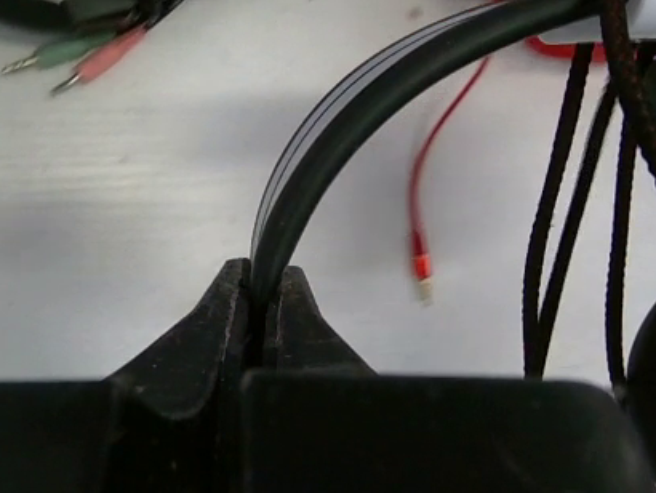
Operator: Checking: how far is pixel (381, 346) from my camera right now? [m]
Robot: 0.309
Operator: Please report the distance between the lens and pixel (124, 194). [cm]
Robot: 26.1
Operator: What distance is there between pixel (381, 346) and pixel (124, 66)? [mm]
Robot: 175
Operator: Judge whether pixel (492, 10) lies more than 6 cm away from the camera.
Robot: Yes
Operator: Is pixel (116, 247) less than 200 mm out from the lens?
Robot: No
